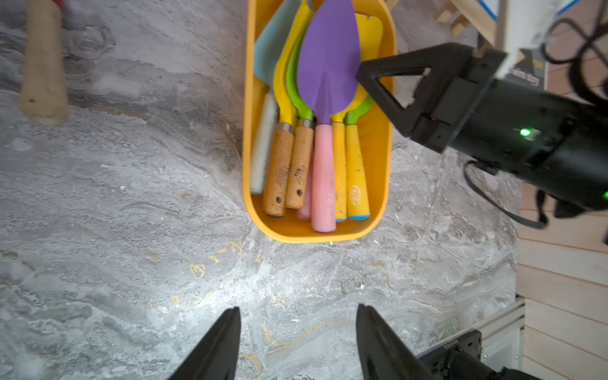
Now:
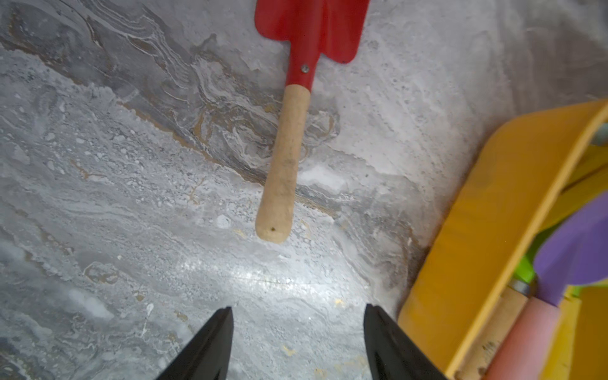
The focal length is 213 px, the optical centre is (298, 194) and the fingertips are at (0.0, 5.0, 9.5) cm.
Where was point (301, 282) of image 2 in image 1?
[138, 185]
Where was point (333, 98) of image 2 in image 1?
[96, 15]
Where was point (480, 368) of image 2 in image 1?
[298, 191]
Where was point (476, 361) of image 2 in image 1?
[293, 187]
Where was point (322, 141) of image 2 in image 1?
[101, 53]
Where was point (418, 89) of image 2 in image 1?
[175, 1]
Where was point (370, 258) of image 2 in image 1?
[197, 148]
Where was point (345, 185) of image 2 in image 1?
[142, 88]
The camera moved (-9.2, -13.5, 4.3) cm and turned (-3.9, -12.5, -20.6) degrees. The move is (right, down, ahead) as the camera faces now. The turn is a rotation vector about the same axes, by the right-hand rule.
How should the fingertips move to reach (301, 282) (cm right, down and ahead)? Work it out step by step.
In image 1: (138, 185)
Lens distortion: small
With the camera's turn undone = (138, 185) rotated by (3.9, 12.5, 20.6) degrees = (213, 130)
Disparity in y = 130 - 282 = -152 px
Pixels from centre = 130 - 194 = -64 px
Depth = (focal length * move down - pixels from centre * move ahead) / disparity = (213 * (-13.5) - (-64) * 4.3) / (-152) = (-2875.5 - (-275.2)) / (-152) = -2600.3 / (-152) = 17.1 cm
Right of the camera ≈ 0.3 cm
Down from the camera ≈ 6.6 cm
Offset = (right, down, depth) - fingertips = (0.3, 6.6, 17.1) - (0.0, 5.0, 9.5) = (0.3, 1.6, 7.6) cm
Between the fingers? no
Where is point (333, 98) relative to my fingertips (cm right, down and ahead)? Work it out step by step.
In image 1: (96, 15)
Lens distortion: small
With the camera's turn undone = (96, 15) rotated by (3.9, 12.5, 20.6) degrees = (228, -34)
Disparity in y = -34 - 98 = -132 px
Pixels from centre = -34 - 194 = -228 px
Depth = (focal length * move down - pixels from centre * move ahead) / disparity = (213 * (-13.5) - (-228) * 4.3) / (-132) = (-2875.5 - (-980.4)) / (-132) = -1895.1 / (-132) = 14.4 cm
Right of the camera ≈ 2.4 cm
Down from the camera ≈ -6.1 cm
Offset = (right, down, depth) - fingertips = (2.4, -6.1, 14.4) - (0.0, 5.0, 9.5) = (2.4, -11.1, 4.9) cm
Between the fingers? no
